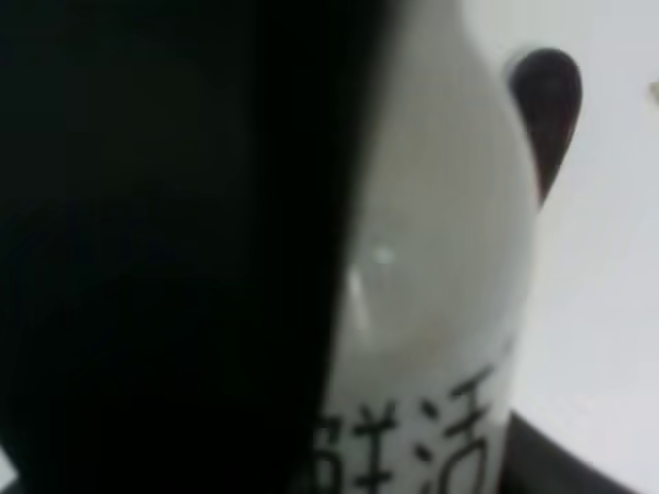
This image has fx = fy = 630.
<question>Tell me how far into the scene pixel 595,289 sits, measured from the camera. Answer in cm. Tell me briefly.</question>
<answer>That's 34.1 cm.</answer>
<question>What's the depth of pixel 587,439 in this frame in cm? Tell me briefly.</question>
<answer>32.4 cm from the camera.</answer>
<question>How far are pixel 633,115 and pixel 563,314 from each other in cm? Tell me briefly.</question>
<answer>Roughly 12.5 cm.</answer>
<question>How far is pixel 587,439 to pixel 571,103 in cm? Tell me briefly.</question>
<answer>About 18.0 cm apart.</answer>
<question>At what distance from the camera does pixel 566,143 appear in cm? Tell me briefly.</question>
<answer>Depth: 35.5 cm.</answer>
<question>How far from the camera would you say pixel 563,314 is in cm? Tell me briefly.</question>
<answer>Roughly 33.8 cm.</answer>
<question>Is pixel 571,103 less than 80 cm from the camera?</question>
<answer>Yes.</answer>
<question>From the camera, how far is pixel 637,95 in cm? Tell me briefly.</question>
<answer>Somewhere near 36.8 cm.</answer>
